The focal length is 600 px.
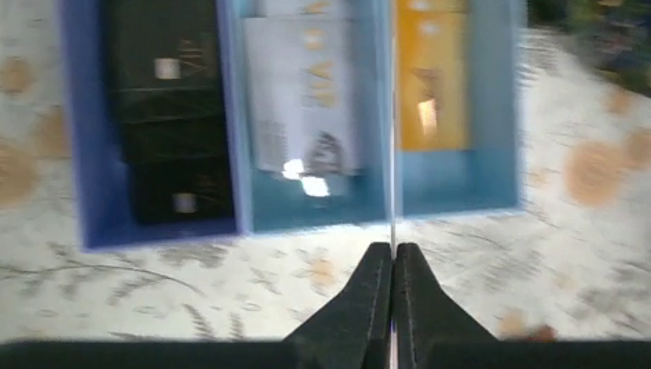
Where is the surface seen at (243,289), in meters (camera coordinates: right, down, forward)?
(-0.048, 0.064, 0.374)

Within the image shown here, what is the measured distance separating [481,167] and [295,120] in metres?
0.116

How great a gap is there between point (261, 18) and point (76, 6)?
9.2 centimetres

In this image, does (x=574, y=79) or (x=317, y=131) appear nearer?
(x=317, y=131)

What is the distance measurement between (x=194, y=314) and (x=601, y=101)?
0.305m

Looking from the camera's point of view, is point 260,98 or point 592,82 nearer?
point 260,98

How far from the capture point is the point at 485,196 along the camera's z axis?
13.88 inches

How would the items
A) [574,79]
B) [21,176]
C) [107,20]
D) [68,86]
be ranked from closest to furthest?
[68,86]
[107,20]
[21,176]
[574,79]

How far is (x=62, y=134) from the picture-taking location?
354 mm

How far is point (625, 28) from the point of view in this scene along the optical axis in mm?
358

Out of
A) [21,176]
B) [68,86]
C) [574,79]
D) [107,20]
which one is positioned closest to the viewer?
[68,86]

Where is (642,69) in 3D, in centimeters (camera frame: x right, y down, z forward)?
(20.3, -7.4, 35.6)

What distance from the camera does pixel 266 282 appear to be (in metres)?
0.375

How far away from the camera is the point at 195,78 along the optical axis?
1.096 feet

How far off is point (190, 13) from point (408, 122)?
0.140 metres

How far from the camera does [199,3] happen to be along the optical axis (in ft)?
1.091

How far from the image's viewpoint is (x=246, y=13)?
35.2 cm

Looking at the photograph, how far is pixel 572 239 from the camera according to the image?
0.401 m

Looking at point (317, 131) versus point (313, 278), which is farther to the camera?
point (313, 278)

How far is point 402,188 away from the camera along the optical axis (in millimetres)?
372

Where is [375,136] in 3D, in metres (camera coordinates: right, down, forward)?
(0.030, -0.028, 0.347)

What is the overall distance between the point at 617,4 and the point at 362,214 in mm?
215

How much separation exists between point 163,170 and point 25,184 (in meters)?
0.079
